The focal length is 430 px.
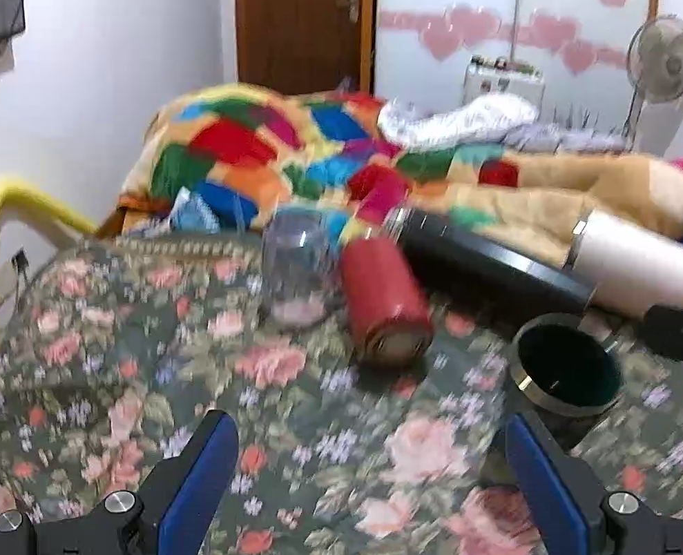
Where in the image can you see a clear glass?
(296,269)

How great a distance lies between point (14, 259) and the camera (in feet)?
3.508

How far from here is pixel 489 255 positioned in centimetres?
35.0

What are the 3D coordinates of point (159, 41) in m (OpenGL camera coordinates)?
(-0.937, 1.208, -1.777)

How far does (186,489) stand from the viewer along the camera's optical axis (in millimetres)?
75

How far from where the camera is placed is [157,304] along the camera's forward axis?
42.0cm

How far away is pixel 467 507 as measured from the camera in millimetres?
232

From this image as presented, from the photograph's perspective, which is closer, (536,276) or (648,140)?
(536,276)

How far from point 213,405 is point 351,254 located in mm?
168

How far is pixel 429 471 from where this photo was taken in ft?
0.835

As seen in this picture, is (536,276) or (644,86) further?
(644,86)

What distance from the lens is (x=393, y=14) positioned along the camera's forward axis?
1834 millimetres

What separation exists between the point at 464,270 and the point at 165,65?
7.045 feet

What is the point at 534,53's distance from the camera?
5.910ft

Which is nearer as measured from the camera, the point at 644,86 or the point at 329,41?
the point at 644,86

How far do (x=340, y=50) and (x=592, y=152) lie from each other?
216.8 cm

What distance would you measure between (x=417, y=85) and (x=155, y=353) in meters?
2.043

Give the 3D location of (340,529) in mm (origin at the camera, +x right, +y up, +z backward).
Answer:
(-3, -153, -226)
